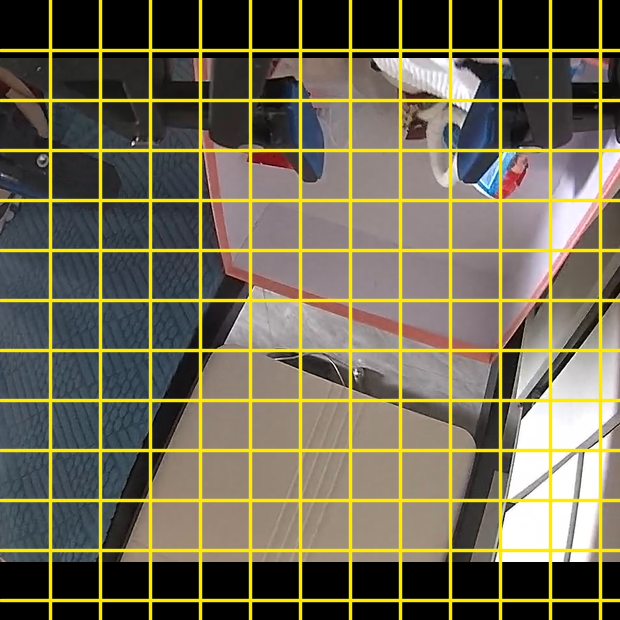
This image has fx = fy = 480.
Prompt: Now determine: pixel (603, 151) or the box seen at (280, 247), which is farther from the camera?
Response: the box seen at (280, 247)

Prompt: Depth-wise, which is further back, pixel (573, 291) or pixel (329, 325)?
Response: pixel (329, 325)

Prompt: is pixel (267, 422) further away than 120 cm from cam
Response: no

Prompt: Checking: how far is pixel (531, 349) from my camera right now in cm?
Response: 93.8 cm

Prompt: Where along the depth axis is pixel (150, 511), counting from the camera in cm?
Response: 44.1 cm

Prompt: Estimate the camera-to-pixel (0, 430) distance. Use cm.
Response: 46.1 cm

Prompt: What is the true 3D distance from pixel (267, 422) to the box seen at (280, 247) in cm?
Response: 19.6 cm

